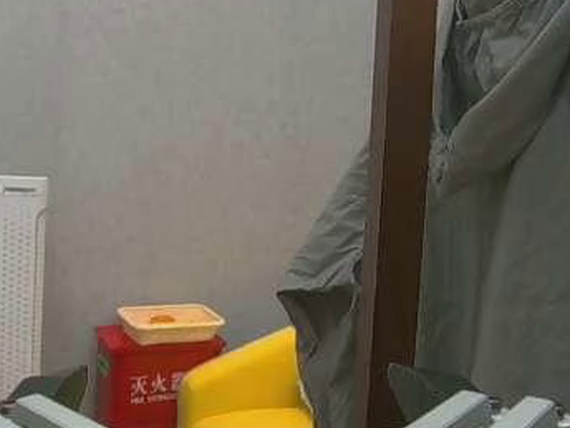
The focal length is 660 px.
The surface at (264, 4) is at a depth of 83.5 in.
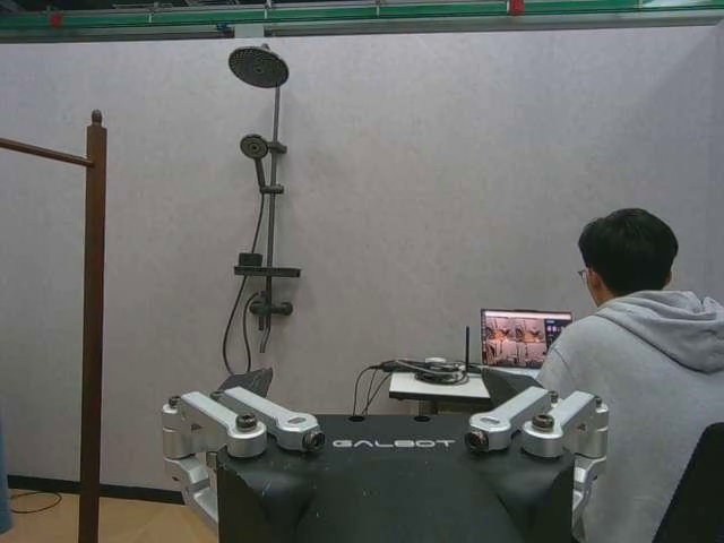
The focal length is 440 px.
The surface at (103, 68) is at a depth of 83.4 in.
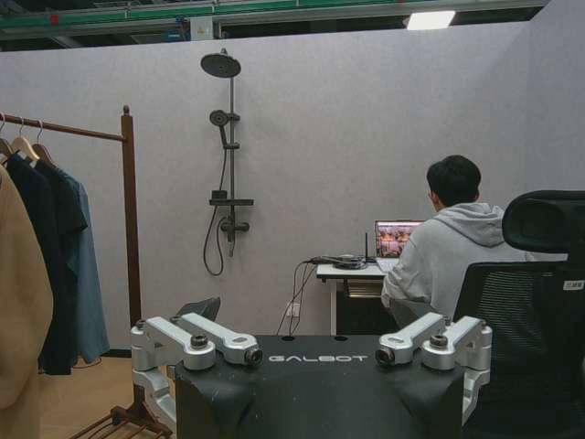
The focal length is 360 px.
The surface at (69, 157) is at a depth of 99.3 in.
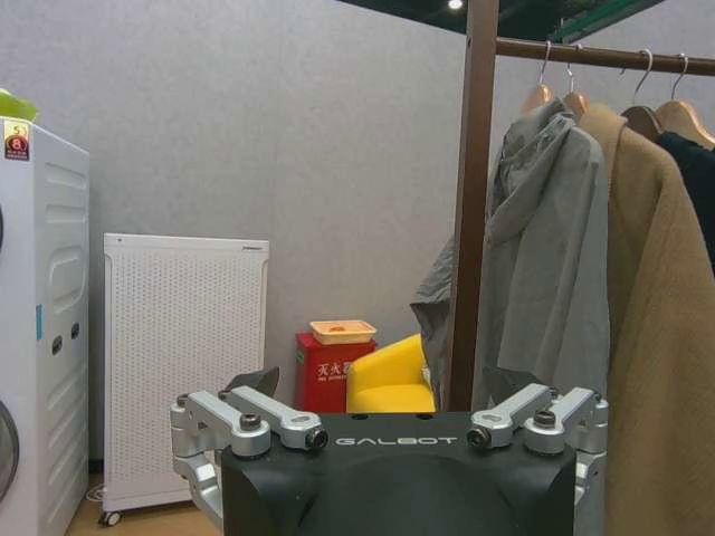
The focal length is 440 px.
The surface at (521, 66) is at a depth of 87.6 in.
